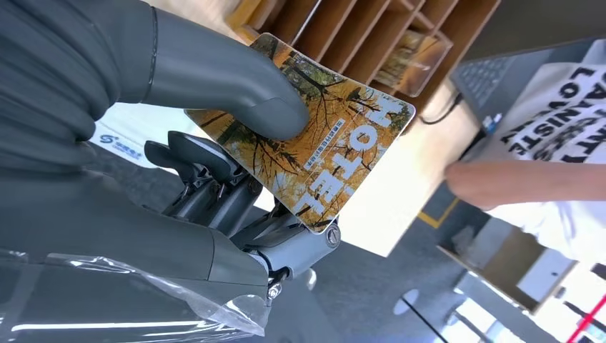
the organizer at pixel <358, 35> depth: 25.4 centimeters
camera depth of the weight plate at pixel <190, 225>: weight plate not visible
